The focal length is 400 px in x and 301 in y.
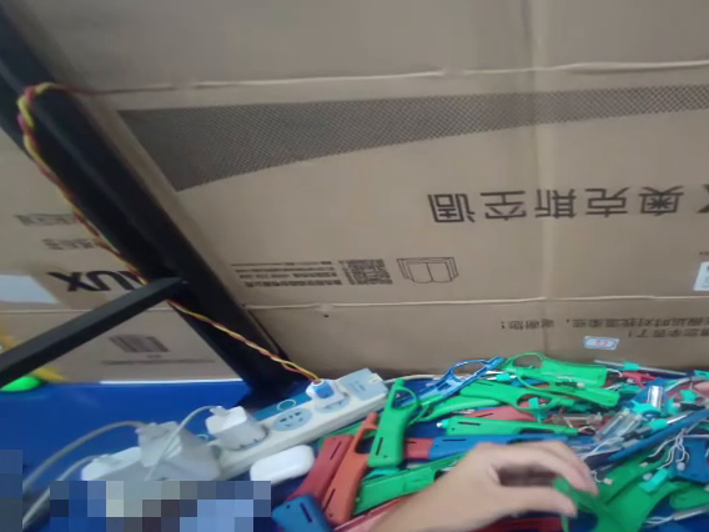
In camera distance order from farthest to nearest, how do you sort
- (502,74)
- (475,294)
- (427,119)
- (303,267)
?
(303,267)
(475,294)
(427,119)
(502,74)

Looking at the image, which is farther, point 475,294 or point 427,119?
point 475,294

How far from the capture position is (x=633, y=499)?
26.2cm

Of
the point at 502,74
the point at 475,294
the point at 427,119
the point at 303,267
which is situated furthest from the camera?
the point at 303,267

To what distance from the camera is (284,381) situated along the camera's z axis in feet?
2.048

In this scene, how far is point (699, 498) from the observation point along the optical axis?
0.250 m

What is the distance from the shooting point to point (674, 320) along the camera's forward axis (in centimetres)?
36.8

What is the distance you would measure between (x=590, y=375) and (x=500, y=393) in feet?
0.386

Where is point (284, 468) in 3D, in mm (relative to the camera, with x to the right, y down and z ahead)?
(-75, 286, 469)

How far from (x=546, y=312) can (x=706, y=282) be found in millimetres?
186

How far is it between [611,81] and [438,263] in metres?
0.259

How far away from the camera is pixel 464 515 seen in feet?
0.811

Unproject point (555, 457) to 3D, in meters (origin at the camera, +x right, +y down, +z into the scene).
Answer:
(0.128, 0.178, 0.237)

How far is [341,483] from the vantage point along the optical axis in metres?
0.417

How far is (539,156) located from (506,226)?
0.289ft

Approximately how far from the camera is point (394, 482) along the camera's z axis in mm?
396

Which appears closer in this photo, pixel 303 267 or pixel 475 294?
pixel 475 294

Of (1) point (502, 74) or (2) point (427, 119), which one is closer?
(1) point (502, 74)

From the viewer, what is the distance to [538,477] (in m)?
0.268

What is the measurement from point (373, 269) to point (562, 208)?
21.8cm

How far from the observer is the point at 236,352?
60.7cm

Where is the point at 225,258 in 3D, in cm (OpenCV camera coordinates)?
(-12.1, -0.6, 53.6)

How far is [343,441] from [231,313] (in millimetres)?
242
